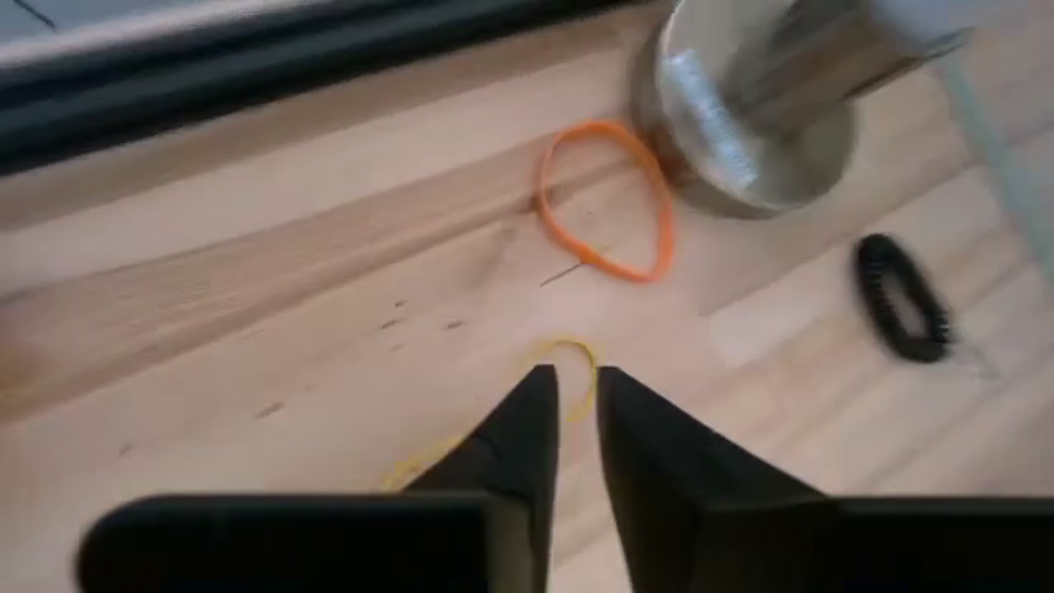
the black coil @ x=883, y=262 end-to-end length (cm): 6.0
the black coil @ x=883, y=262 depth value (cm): 22.8
